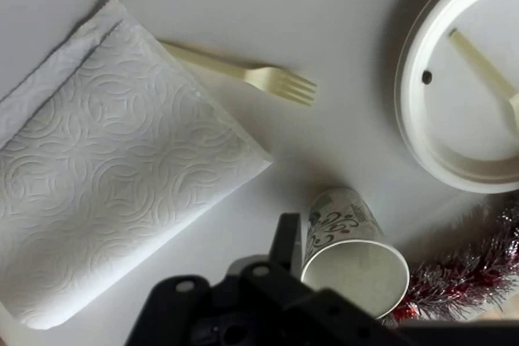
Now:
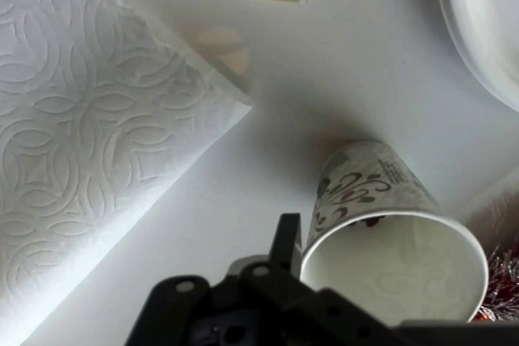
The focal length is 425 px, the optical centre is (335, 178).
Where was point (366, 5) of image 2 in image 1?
[351, 107]
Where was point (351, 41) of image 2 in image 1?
[339, 127]
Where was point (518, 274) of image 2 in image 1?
[434, 281]
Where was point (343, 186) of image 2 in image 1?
[330, 220]
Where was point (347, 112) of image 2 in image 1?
[331, 169]
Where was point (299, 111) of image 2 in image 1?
[300, 165]
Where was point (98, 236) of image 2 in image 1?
[158, 238]
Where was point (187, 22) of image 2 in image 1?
[237, 107]
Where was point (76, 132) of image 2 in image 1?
[156, 170]
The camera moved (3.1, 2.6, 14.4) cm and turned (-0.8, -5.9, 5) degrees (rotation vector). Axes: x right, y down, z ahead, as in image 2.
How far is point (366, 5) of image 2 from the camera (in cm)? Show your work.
In image 1: (351, 107)
Lens distortion: small
Corrected for the turn = (351, 107) rotated by (0.8, 5.9, -5) degrees = (389, 97)
Parallax in y = 97 − 5 = 92 px
Pixels from centre = 97 − 178 = -81 px
Depth = (focal length × move down − pixels from centre × move ahead) ÷ parallax = (425 × 2.6 − (-81) × 14.4) ÷ 92 = (1105 − (-1166.4)) ÷ 92 = 2271.4 ÷ 92 = 24.7 cm
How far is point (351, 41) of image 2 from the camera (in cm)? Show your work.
In image 1: (339, 127)
Lens distortion: small
Corrected for the turn = (339, 127) rotated by (0.8, 5.9, -5) degrees = (378, 119)
Parallax in y = 119 − 41 = 78 px
Pixels from centre = 119 − 178 = -59 px
Depth = (focal length × move down − pixels from centre × move ahead) ÷ parallax = (425 × 2.6 − (-59) × 14.4) ÷ 78 = (1105 − (-849.6)) ÷ 78 = 1954.6 ÷ 78 = 25.1 cm
